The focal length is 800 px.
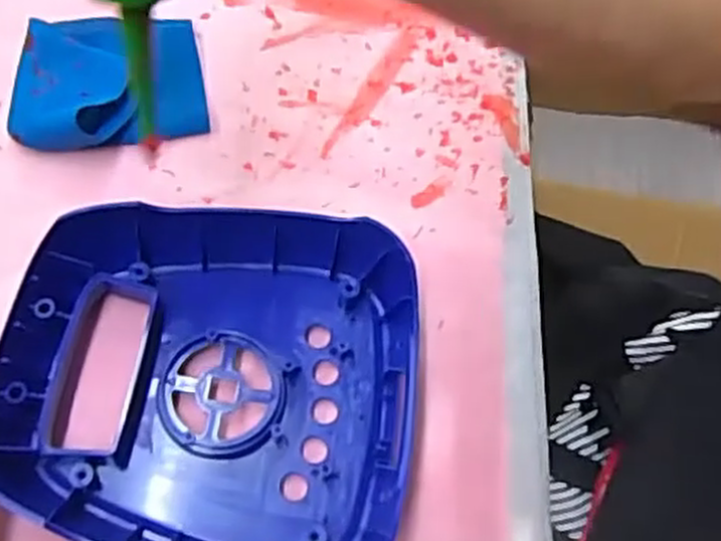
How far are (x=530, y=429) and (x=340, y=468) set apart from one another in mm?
90

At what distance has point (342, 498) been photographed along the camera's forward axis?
35.0 cm

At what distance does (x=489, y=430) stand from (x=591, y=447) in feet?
0.41

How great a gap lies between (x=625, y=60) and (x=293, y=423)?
8.40 inches

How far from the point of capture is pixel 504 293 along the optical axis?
41.2 centimetres

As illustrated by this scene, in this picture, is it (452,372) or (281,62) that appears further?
(281,62)

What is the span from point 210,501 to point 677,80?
0.888 feet

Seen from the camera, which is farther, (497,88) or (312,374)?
(497,88)

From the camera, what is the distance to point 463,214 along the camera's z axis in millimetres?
429

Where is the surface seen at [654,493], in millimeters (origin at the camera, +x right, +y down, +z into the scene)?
(130, 99, 375)

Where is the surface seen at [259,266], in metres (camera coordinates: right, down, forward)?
(-0.051, -0.002, 0.399)

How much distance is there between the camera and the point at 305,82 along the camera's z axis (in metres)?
0.46

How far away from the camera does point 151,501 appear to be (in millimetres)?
344

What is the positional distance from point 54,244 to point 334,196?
14.6 cm

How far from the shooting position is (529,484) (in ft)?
1.20

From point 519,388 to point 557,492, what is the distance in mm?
110

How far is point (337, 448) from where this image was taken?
0.36 m

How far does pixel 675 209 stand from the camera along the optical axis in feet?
3.56

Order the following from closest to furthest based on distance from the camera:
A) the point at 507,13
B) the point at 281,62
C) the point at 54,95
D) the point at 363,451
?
the point at 507,13, the point at 363,451, the point at 54,95, the point at 281,62

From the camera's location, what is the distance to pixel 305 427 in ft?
1.20

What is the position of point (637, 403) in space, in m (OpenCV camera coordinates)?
(0.141, 0.068, 0.427)

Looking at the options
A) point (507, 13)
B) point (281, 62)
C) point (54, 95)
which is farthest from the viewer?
point (281, 62)

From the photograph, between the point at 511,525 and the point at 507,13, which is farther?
the point at 511,525
